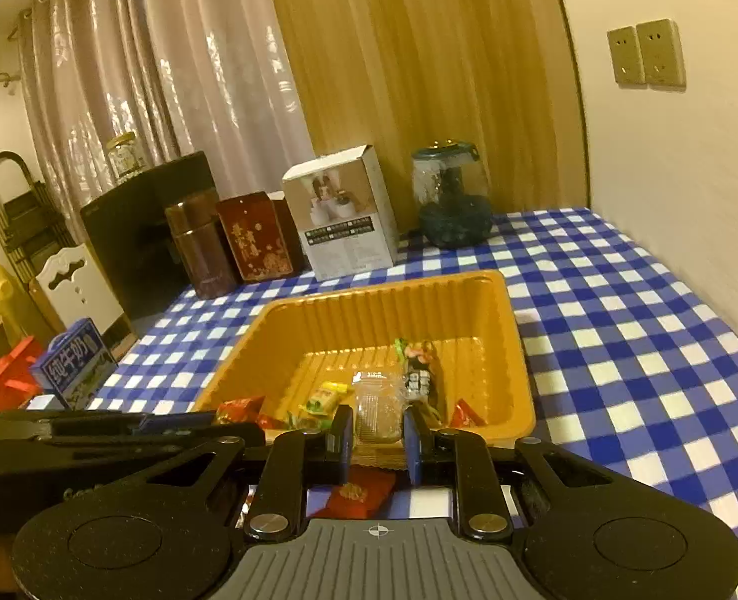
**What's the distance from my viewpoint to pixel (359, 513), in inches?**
Around 8.5 inches.

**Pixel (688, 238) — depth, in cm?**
Its depth is about 33.6 centimetres.

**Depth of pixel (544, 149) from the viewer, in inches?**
It's 23.4 inches away.

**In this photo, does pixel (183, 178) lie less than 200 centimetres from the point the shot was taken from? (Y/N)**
Y

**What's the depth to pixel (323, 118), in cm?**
Close to 61.0 centimetres.

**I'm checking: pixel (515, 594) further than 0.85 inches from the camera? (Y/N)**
Y

